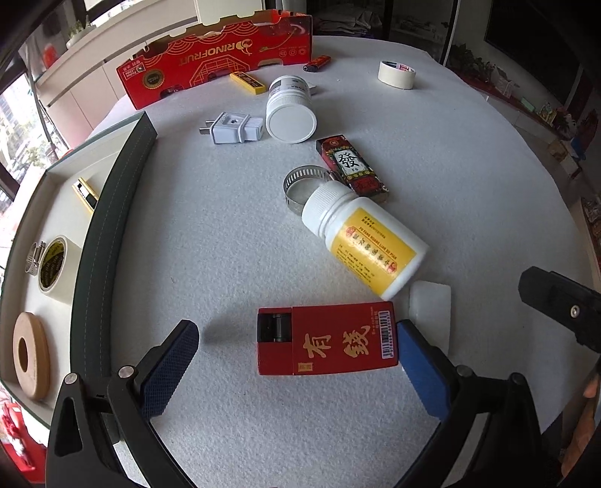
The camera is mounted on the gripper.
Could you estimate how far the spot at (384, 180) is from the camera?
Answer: approximately 154 millimetres
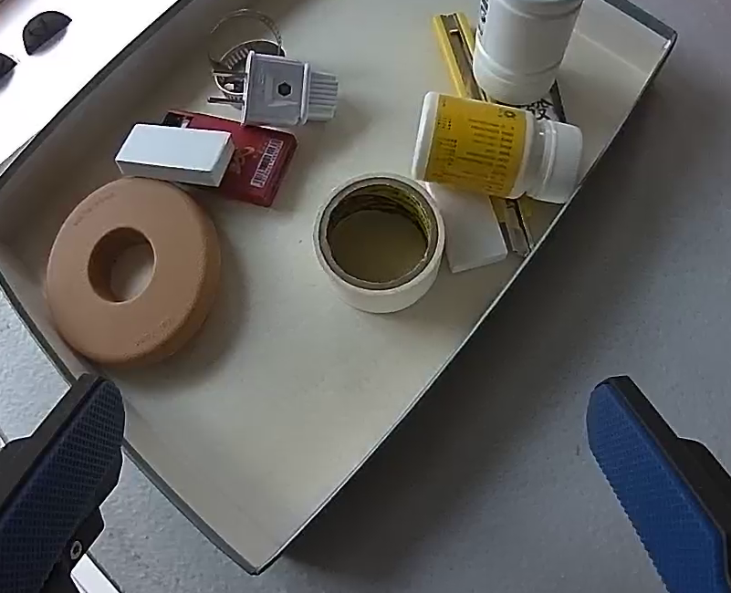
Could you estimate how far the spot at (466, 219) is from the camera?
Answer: approximately 222 millimetres
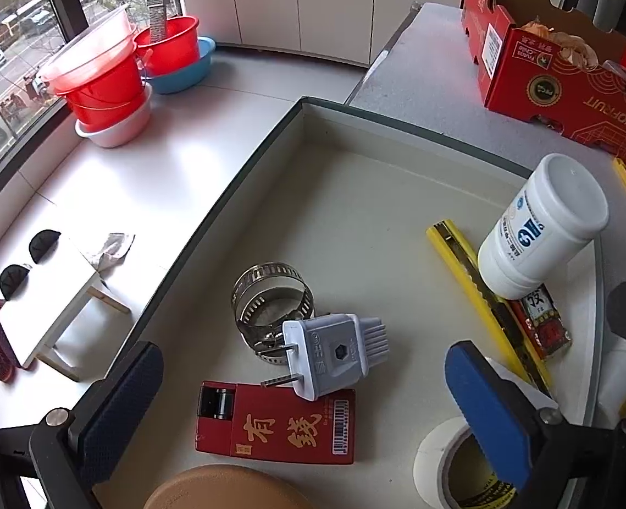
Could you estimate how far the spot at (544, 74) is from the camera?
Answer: approximately 202 millimetres
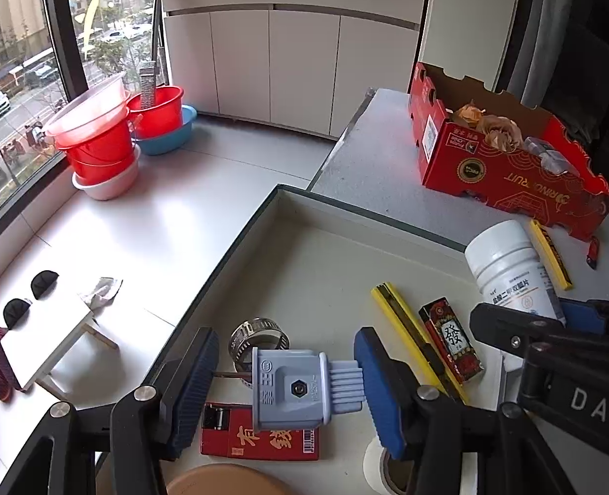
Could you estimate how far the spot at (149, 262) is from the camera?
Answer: approximately 879 millimetres
